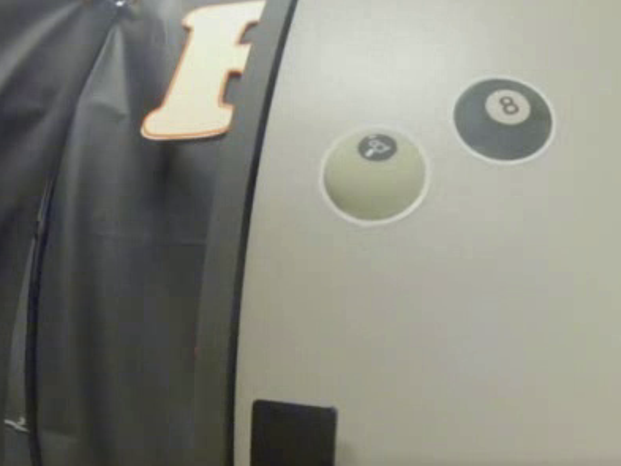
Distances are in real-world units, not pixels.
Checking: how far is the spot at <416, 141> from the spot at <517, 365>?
About 9.8 centimetres apart.
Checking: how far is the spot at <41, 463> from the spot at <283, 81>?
About 67.5 centimetres apart.
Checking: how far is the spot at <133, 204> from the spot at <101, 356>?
About 22.0 centimetres apart.
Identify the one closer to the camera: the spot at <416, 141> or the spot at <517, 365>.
Looks like the spot at <517, 365>.
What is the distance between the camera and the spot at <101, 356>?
I'd estimate 60.8 centimetres.
